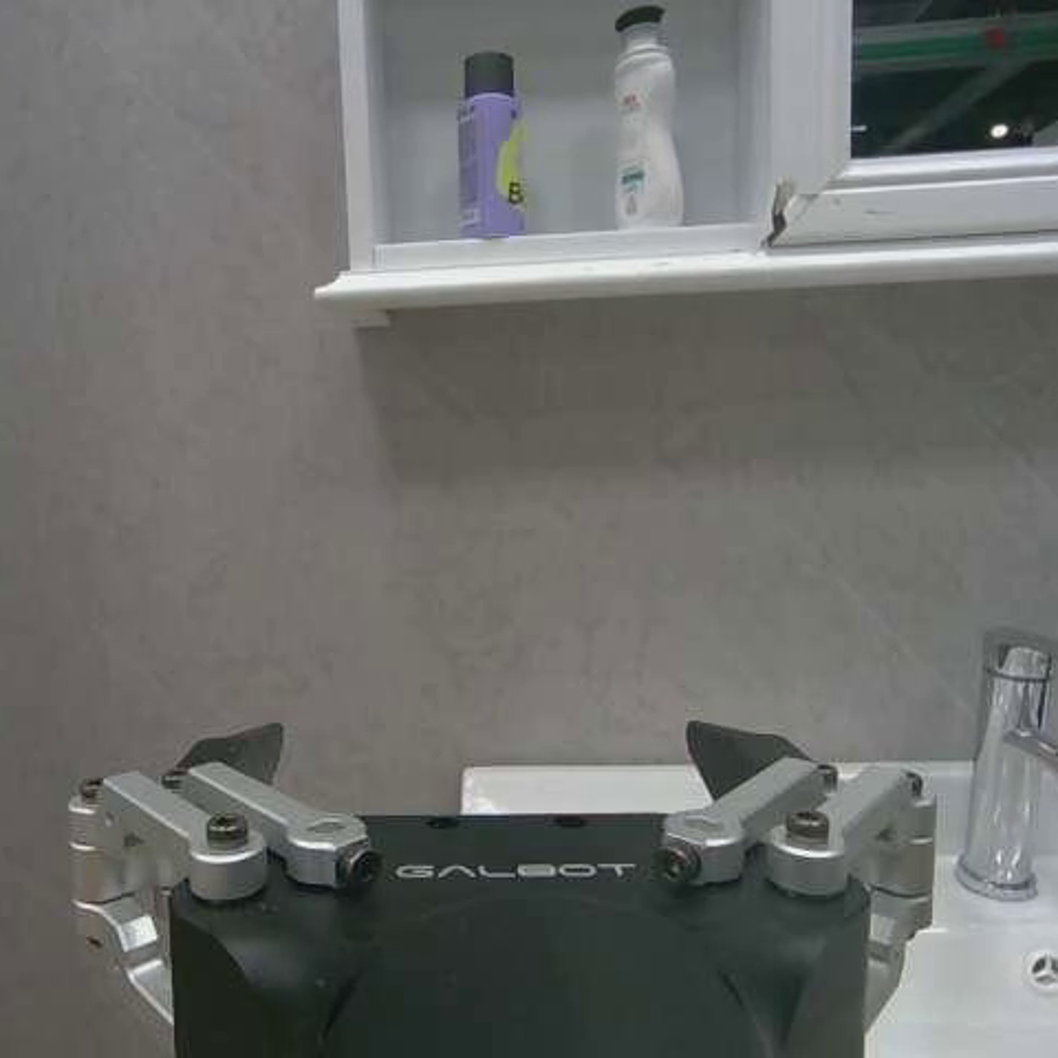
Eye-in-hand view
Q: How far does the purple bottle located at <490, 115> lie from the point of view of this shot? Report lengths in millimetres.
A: Approximately 566 mm.
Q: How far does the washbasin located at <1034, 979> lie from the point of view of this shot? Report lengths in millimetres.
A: Approximately 558 mm.
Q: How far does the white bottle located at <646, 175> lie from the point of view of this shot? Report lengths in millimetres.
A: Approximately 566 mm.
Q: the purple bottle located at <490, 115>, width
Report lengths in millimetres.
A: Maybe 41 mm.
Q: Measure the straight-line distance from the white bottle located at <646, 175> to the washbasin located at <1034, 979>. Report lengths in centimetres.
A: They're about 58.7 cm apart.
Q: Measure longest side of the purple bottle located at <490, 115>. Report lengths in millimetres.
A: About 120 mm.
